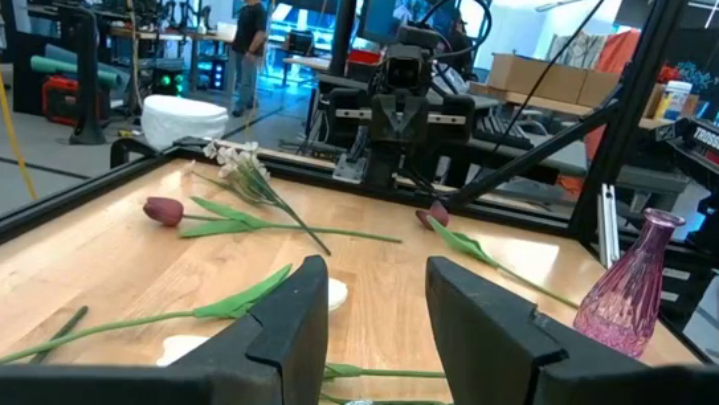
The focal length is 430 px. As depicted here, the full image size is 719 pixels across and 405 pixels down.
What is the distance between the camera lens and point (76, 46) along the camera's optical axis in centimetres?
345.4

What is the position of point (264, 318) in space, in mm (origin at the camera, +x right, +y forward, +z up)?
(-16, 71, -20)

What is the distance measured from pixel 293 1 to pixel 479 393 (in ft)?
17.53

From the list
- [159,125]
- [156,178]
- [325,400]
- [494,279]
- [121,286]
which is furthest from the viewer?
[159,125]

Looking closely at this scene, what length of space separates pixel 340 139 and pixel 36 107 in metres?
4.33

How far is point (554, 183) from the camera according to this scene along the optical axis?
3.537 ft

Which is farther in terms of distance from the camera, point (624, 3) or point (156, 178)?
point (624, 3)

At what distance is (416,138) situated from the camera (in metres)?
0.56

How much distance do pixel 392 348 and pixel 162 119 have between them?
7.661 feet

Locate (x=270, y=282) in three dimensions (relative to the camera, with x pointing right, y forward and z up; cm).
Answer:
(-8.7, 41.4, -7.8)

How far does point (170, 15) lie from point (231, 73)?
0.88 m

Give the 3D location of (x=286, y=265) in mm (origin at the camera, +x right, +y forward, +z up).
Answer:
(-82, 474, -70)

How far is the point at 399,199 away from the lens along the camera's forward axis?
766 mm

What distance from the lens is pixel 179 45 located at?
464.7 cm

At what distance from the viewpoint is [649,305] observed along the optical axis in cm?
42.7

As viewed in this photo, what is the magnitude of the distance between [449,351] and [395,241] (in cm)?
51.6

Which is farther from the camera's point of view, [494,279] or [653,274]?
[494,279]

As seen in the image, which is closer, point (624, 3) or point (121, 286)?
point (121, 286)

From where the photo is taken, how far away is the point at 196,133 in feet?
7.88

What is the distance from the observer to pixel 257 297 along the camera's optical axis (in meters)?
0.39

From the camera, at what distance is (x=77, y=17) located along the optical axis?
344.3 cm

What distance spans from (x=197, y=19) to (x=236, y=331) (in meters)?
5.44

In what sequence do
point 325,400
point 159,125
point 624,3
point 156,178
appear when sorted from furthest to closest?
point 624,3 > point 159,125 > point 156,178 > point 325,400
